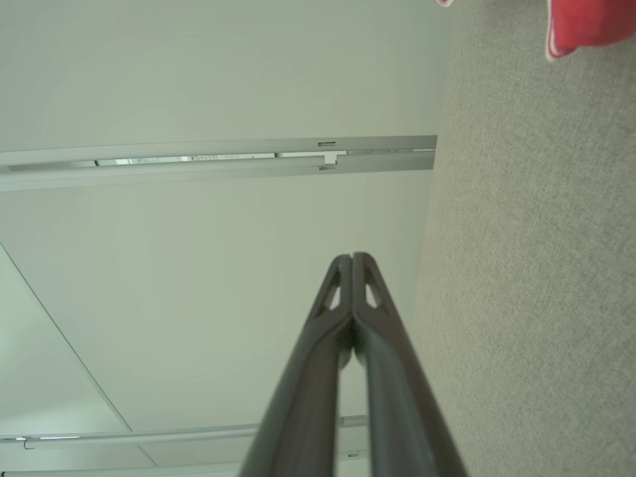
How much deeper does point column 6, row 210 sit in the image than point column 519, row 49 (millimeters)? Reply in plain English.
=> by 566 millimeters
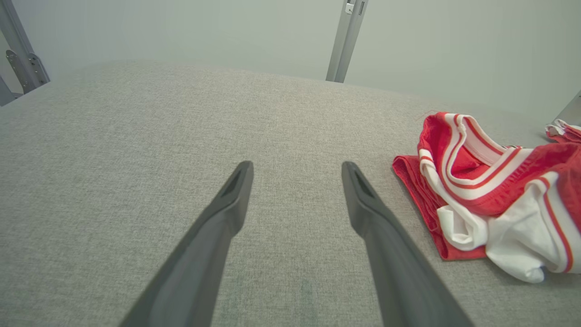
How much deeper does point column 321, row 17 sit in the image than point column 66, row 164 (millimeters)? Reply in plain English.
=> by 452 millimeters
